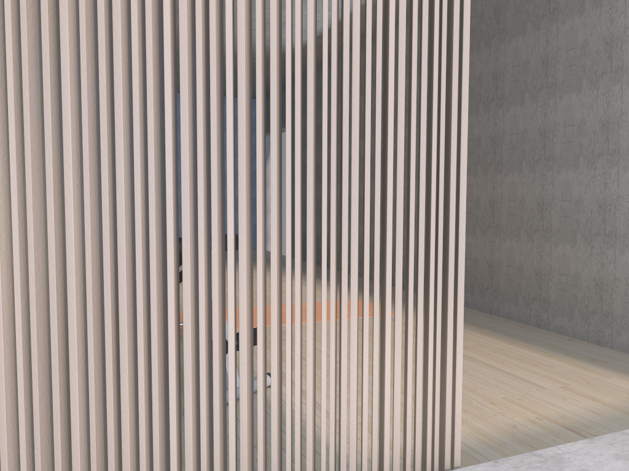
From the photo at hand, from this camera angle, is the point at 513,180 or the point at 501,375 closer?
the point at 501,375

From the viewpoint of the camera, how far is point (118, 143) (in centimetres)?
101

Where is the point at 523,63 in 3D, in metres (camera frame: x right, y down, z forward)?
(1.53, -1.26, 3.99)

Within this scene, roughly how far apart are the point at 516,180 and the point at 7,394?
149 inches

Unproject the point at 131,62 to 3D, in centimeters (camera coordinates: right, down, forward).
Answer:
(-35, -33, 104)

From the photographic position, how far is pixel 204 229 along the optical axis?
1082 mm

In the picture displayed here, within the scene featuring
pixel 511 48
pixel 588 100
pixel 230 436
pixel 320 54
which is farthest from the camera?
pixel 320 54

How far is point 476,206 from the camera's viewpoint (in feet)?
14.8

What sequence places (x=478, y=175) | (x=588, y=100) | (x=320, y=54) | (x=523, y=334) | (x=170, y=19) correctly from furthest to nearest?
1. (x=320, y=54)
2. (x=478, y=175)
3. (x=523, y=334)
4. (x=588, y=100)
5. (x=170, y=19)

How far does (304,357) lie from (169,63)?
2.38 m

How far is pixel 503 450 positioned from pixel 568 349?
161cm

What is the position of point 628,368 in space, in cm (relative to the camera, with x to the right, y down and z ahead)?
(172, 73, 299)

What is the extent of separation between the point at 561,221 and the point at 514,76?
3.83ft

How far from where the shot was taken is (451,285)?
1326mm

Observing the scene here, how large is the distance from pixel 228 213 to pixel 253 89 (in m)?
8.54

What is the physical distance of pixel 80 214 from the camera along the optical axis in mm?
1010

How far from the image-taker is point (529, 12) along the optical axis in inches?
154

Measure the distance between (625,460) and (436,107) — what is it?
3.33 feet

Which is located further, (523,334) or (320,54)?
(320,54)

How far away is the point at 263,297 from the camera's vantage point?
115cm

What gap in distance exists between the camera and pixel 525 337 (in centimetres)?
365

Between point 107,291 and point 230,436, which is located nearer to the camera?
point 107,291

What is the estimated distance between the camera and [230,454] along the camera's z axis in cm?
113
